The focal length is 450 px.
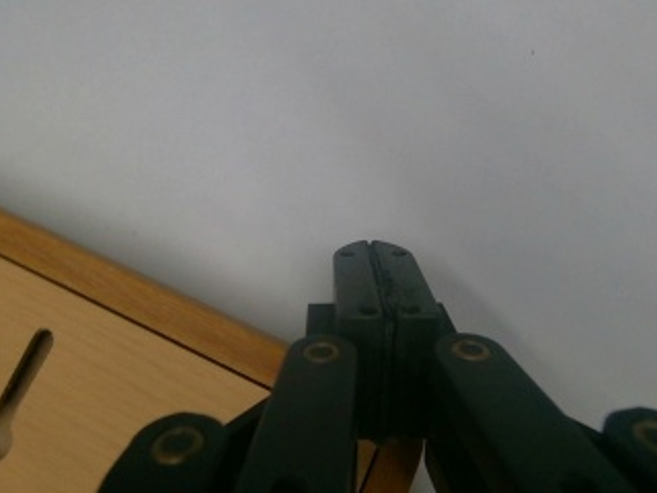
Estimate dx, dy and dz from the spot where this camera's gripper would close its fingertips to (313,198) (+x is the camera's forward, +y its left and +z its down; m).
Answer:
(0.013, 0.014, -0.020)

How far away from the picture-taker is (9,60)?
5.69 inches

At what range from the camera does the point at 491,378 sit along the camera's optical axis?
0.202 feet

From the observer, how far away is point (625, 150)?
0.121 metres

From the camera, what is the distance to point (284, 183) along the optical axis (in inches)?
5.01

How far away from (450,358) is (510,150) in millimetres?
78

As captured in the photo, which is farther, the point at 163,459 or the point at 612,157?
the point at 612,157

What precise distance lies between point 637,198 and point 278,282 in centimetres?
9.9

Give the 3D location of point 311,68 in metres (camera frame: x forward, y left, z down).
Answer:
(0.134, 0.005, -0.053)

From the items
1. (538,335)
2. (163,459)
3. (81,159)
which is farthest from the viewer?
(81,159)

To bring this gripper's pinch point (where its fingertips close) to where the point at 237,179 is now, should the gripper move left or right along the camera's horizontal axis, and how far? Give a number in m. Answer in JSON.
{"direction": "left", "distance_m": 0.036}

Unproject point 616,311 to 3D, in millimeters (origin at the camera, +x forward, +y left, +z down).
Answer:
(112, -73, 16)

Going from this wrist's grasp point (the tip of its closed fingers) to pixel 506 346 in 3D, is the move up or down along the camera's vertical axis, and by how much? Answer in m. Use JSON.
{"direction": "down", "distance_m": 0.019}

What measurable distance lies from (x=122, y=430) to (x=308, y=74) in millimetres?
111

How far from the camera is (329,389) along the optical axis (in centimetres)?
6.1

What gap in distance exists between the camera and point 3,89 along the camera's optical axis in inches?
5.62

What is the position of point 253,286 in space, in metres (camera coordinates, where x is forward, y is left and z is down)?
(0.122, 0.020, 0.011)

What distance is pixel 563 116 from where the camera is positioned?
124 millimetres

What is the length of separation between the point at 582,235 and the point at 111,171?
134mm

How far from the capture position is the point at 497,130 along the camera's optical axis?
12.5 centimetres

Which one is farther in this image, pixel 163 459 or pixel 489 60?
pixel 489 60

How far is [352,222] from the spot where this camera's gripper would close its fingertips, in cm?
1.7

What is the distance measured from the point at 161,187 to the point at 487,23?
4.26 inches

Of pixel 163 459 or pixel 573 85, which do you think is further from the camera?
pixel 573 85

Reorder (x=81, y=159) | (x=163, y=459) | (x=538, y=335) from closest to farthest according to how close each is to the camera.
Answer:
1. (x=163, y=459)
2. (x=538, y=335)
3. (x=81, y=159)

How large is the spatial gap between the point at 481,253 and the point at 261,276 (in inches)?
2.34

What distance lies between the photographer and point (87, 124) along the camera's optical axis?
0.137 meters
